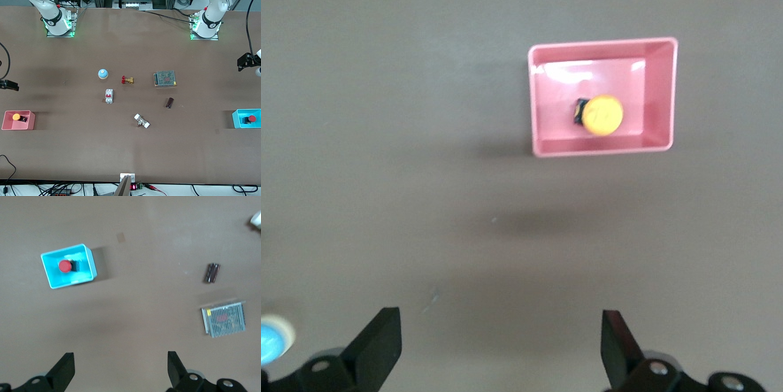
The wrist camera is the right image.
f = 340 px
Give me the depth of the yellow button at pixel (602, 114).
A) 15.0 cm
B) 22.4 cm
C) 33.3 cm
C
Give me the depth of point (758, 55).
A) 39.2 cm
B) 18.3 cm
A
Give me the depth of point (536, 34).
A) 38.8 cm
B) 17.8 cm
A
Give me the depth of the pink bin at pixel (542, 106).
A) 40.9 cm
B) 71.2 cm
A
